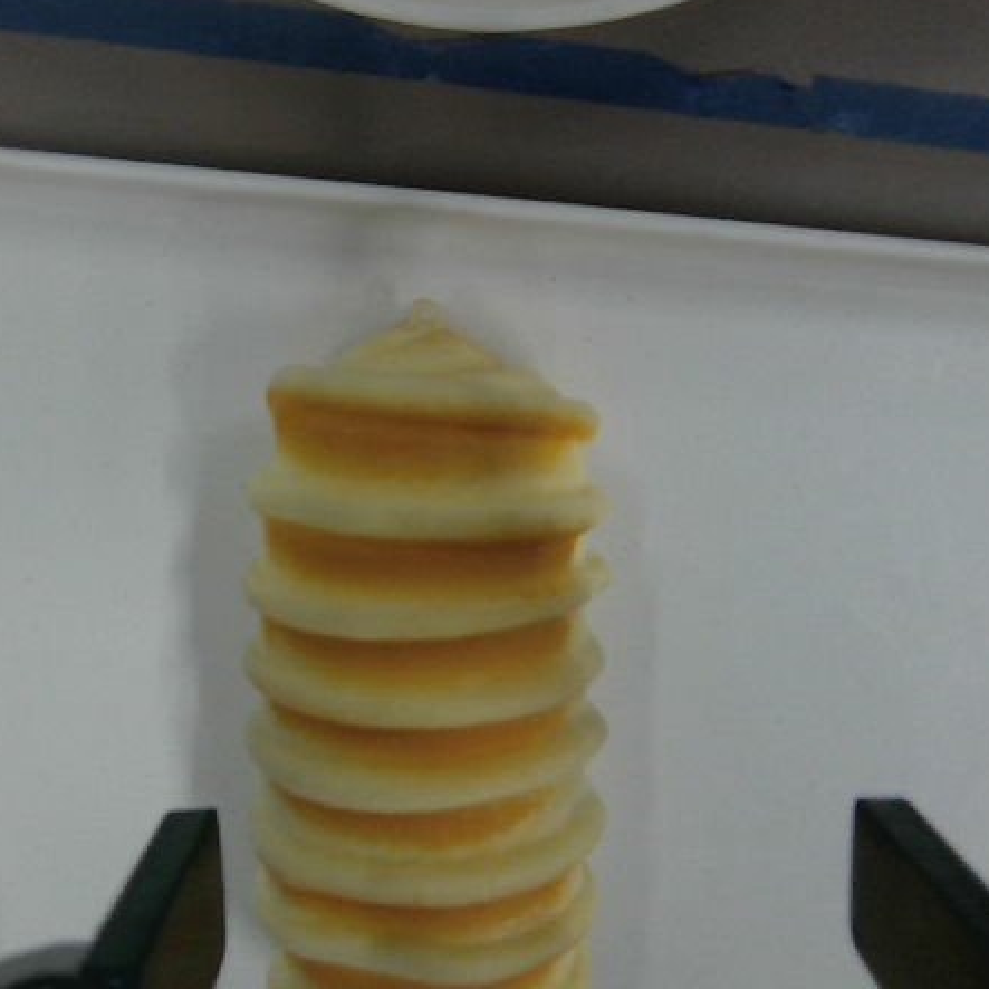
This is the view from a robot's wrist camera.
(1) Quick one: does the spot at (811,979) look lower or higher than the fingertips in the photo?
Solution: lower
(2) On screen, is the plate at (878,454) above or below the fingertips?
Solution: above
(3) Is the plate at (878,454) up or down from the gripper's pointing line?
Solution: up
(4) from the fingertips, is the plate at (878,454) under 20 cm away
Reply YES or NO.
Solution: YES
